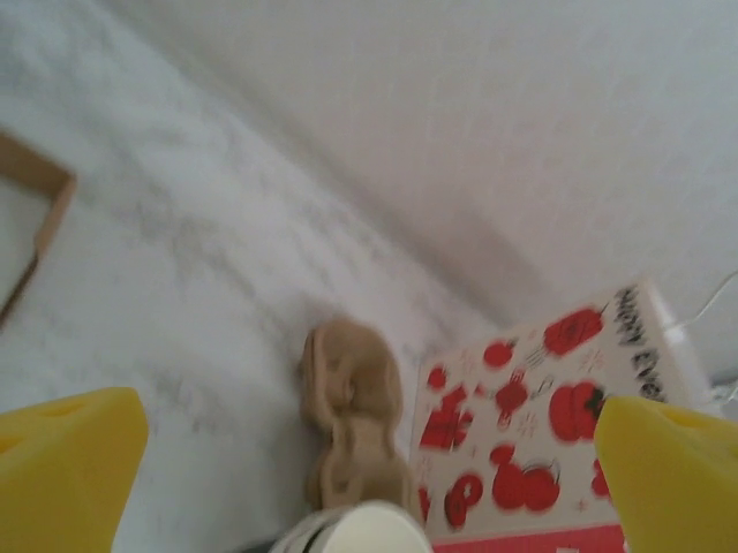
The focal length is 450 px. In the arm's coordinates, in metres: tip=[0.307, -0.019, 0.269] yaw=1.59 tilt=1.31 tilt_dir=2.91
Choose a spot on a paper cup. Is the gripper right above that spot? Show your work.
Paper cup: at (375, 527)
Where the gripper would land: (33, 548)
Error right in the picture ≈ 0.129 m
Error up in the picture ≈ 0.013 m
Picture right, in the arm's axes = (cos(yaw), sin(yaw)) = (cos(1.59), sin(1.59)) = (-0.019, 1.000)
Picture up, in the arm's axes = (-sin(yaw), cos(yaw)) = (-1.000, -0.019)
Move = error right * picture right + error up * picture up = 0.129 * (-0.019, 1.000) + 0.013 * (-1.000, -0.019) = (-0.015, 0.129) m
New position = tip + move = (0.307, -0.019) + (-0.015, 0.129) = (0.292, 0.110) m
Distance to move = sqrt((-0.015)^2 + 0.129^2) = 0.130 m
Lined up (within 0.02 m)? 0.130 >= 0.02, so no
